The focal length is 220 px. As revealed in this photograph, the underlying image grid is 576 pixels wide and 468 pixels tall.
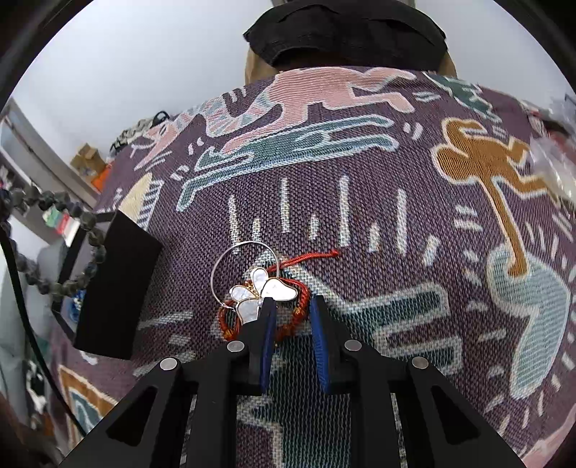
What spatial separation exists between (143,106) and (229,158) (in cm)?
181.3

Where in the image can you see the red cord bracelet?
(298, 309)

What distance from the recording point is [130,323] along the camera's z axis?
0.473ft

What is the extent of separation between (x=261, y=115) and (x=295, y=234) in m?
0.193

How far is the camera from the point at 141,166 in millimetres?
292

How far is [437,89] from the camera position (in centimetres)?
19.7

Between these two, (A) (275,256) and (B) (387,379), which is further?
(A) (275,256)

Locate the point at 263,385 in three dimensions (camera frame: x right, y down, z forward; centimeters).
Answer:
(-1.0, 4.7, 6.5)

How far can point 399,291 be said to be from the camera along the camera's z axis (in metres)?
0.118

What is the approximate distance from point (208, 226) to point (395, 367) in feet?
0.549

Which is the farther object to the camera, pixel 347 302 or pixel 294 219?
pixel 294 219

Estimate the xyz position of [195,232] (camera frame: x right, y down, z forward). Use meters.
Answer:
(-0.083, -0.013, 0.180)

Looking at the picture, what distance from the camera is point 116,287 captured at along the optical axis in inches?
5.25

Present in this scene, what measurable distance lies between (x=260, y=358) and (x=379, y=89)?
1.054ft

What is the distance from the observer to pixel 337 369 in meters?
0.068

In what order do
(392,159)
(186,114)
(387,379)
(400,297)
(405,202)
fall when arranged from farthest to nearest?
(186,114) → (392,159) → (405,202) → (400,297) → (387,379)

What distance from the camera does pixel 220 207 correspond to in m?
0.185

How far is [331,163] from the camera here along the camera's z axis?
177 millimetres
